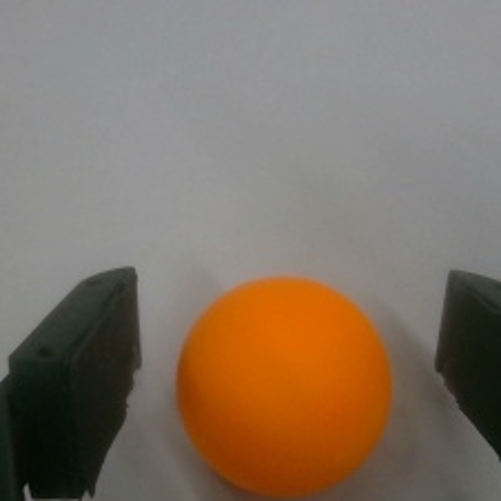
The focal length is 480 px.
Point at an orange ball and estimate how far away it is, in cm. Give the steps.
Location: (260, 431)
Endpoints: (284, 278), (284, 495)
Size in the image = 495 - 278 = 217 px
Physical size: about 4.0 cm
Depth = focal length * physical size / size in the image = 480 * 4.0 / 217 = 8.8 cm
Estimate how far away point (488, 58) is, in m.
0.161
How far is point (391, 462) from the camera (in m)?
0.107
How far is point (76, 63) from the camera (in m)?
0.169
